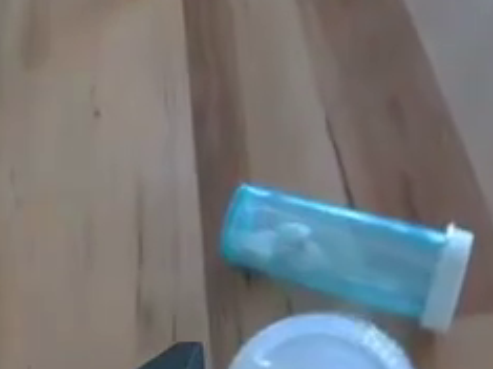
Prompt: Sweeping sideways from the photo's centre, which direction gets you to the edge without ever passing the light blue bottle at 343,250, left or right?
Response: Left

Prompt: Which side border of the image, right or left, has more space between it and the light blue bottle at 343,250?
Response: Left

